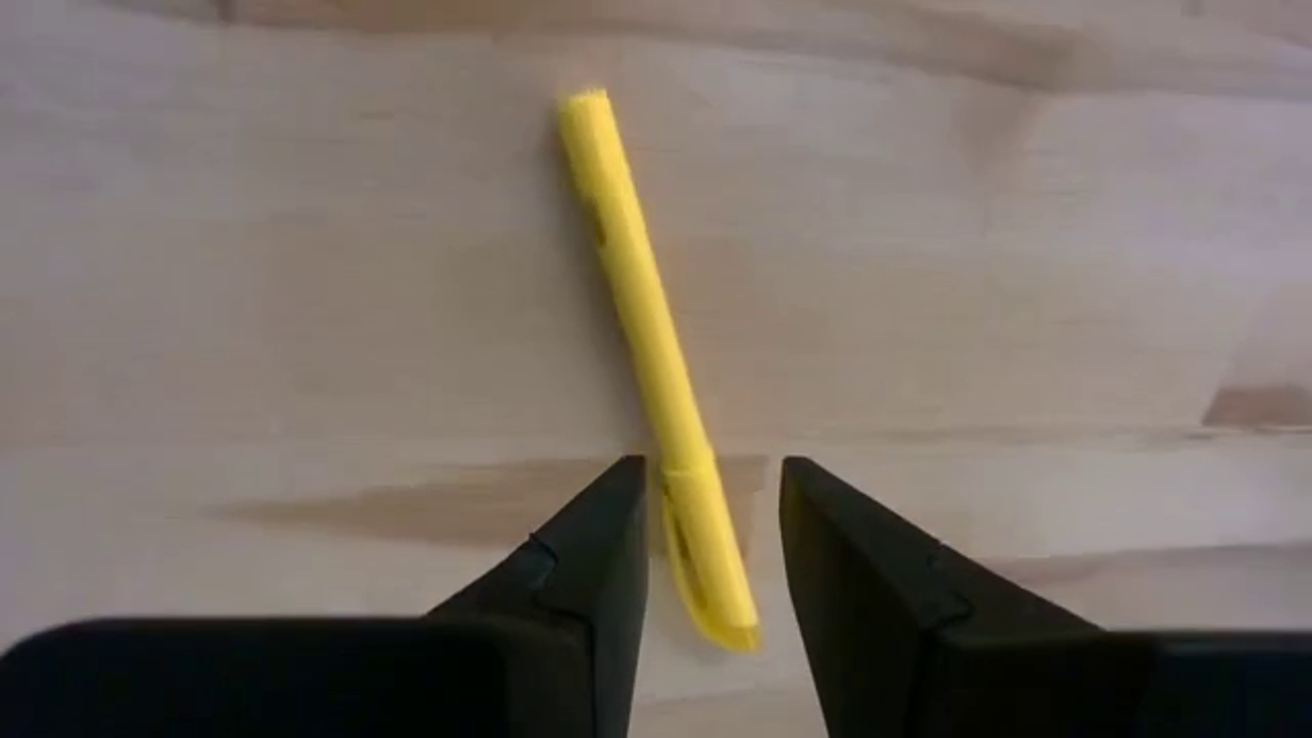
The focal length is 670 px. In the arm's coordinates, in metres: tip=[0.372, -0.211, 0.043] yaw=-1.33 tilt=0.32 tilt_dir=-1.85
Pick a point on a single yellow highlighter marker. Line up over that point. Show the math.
Single yellow highlighter marker: pixel (650, 359)
Where the gripper would land: (659, 381)
Offset right in the picture ≈ -0.001 m
Offset up in the picture ≈ 0.005 m
Picture right, in the arm's axes = (cos(yaw), sin(yaw)) = (cos(-1.33), sin(-1.33)) = (0.238, -0.971)
Picture up, in the arm's axes = (-sin(yaw), cos(yaw)) = (0.971, 0.238)
Move = offset right × picture right + offset up × picture up = -0.001 × (0.238, -0.971) + 0.005 × (0.971, 0.238) = (0.005, 0.002) m
Goal = tip + move = (0.372, -0.211) + (0.005, 0.002) = (0.377, -0.209) m
Length of the move = √(0.005² + 0.002²) = 0.005 m
Already lined up (within 0.02 m)? 0.005 < 0.02, so yes
